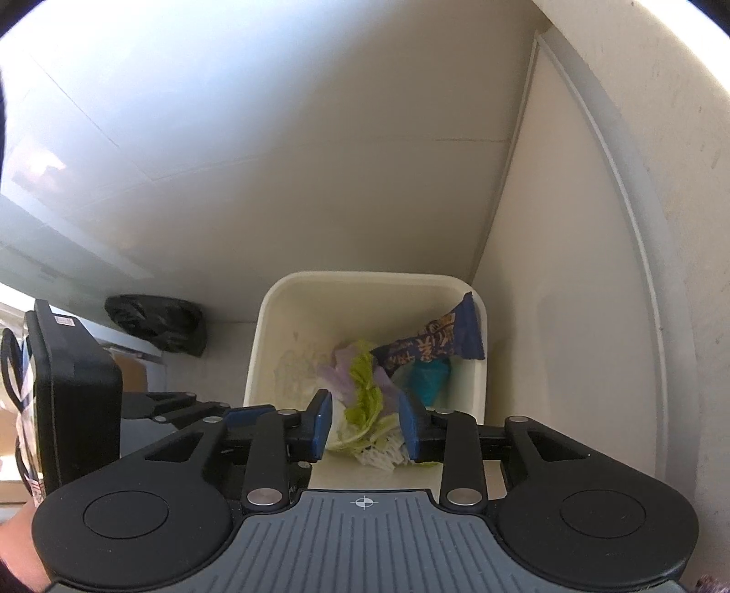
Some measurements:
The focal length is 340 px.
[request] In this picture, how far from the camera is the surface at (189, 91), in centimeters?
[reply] About 16.3 cm.
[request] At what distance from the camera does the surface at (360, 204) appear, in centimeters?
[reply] It's 27.4 cm away.
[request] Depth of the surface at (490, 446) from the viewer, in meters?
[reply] 0.082 m or so.
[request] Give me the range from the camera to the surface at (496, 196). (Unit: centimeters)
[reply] Approximately 24.1 cm.
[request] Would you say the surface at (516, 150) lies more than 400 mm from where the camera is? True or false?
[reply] False
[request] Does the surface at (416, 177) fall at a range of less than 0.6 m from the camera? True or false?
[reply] True
